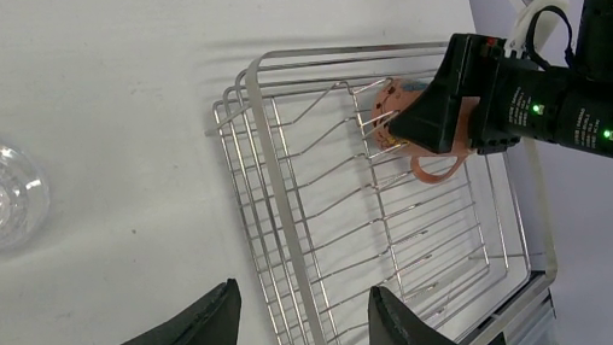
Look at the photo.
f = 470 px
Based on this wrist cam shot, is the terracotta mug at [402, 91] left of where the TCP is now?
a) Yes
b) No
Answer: b)
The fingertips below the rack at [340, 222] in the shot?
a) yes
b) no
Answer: a)
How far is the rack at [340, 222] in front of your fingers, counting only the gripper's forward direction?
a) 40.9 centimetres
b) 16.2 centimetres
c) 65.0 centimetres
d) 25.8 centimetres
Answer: d)
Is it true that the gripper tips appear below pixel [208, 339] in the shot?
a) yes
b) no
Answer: b)
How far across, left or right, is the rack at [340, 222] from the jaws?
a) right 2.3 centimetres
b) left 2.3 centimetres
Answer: a)
